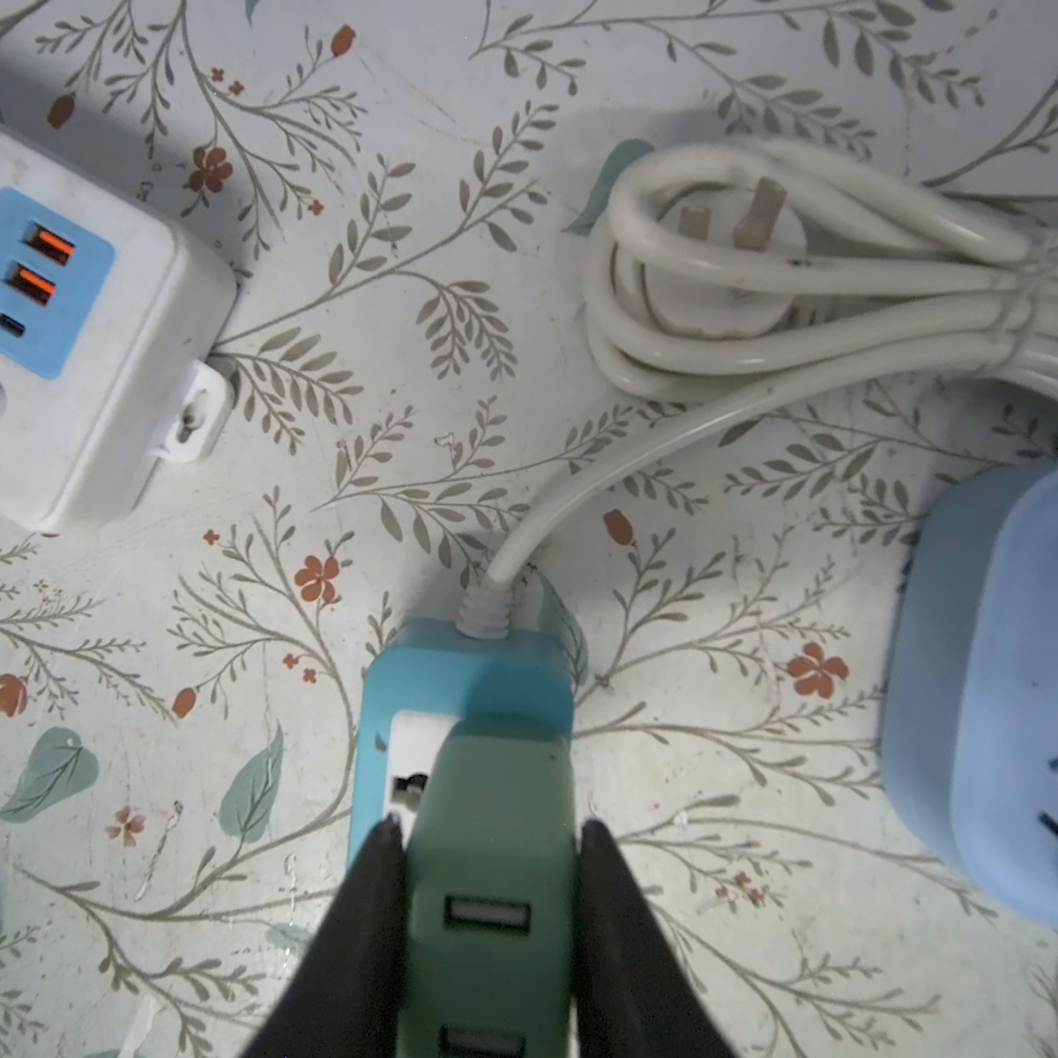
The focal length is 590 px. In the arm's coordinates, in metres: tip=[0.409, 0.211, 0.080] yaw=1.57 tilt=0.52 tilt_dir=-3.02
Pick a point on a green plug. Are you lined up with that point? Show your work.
Green plug: pixel (489, 857)
Going straight down, the gripper lands at: (484, 854)
Error right in the picture ≈ 0.001 m
Error up in the picture ≈ 0.007 m
Picture right, in the arm's axes = (cos(yaw), sin(yaw)) = (cos(1.57), sin(1.57)) = (0.001, 1.000)
Picture up, in the arm's axes = (-sin(yaw), cos(yaw)) = (-1.000, 0.001)
Move = error right × picture right + error up × picture up = 0.001 × (0.001, 1.000) + 0.007 × (-1.000, 0.001) = (-0.007, 0.001) m
Goal = tip + move = (0.409, 0.211) + (-0.007, 0.001) = (0.402, 0.212) m
Length of the move = √((-0.007)² + 0.001²) = 0.007 m
Lined up (within 0.02 m)? 0.007 < 0.02, so yes
